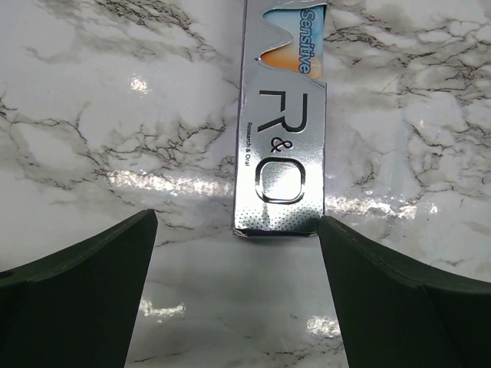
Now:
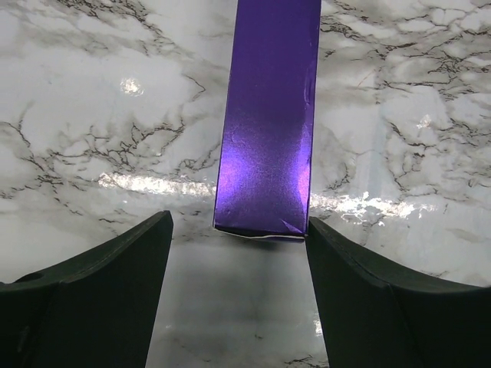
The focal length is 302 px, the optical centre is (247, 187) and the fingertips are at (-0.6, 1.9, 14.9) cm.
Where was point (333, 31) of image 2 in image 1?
[359, 41]
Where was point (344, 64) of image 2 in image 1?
[369, 71]
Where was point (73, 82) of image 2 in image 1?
[124, 85]
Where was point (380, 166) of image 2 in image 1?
[403, 165]
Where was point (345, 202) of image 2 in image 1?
[371, 197]
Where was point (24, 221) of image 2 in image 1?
[82, 211]
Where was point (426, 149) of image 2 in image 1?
[443, 150]
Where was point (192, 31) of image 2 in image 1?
[231, 39]
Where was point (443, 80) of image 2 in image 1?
[459, 87]
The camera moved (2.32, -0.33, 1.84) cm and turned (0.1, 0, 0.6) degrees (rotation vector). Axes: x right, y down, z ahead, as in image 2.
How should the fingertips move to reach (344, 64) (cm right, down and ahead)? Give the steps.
In image 1: (369, 71)
Lens distortion: small
Without the rotation = (369, 71) rotated by (-0.1, 0, -0.6) degrees = (368, 70)
Parallax in x = 368 - 344 = 24 px
Pixels from centre = 368 - 247 = 121 px
Depth = (focal length * move right - pixels from centre * move ahead) / parallax = (302 * 2.32 - 121 * 1.84) / 24 = (700.64 - 222.64) / 24 = 478 / 24 = 19.9 cm
Right of the camera = (x - centre x) * depth / focal length = (344 - 247) * 19.9 / 302 = 6.4 cm
Down from the camera = (y - centre y) * depth / focal length = (64 - 187) * 19.9 / 302 = -8.1 cm
From the fingertips = (right, down, depth) - fingertips = (6.4, -8.1, 19.9) - (-0.6, 1.9, 14.9) = (7.0, -10.0, 5.0) cm
Between the fingers? no
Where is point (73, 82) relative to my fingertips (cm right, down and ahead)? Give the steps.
In image 1: (124, 85)
Lens distortion: small
Without the rotation = (124, 85) rotated by (-0.1, 0, -0.6) degrees = (123, 87)
Parallax in x = 123 - 73 = 50 px
Pixels from centre = 123 - 247 = -124 px
Depth = (focal length * move right - pixels from centre * move ahead) / parallax = (302 * 2.32 - (-124) * 1.84) / 50 = (700.64 - (-228.16)) / 50 = 928.8 / 50 = 18.6 cm
Right of the camera ~ -10.9 cm
Down from the camera ~ -6.6 cm
From the fingertips = (right, down, depth) - fingertips = (-10.9, -6.6, 18.6) - (-0.6, 1.9, 14.9) = (-10.3, -8.5, 3.7) cm
Between the fingers? no
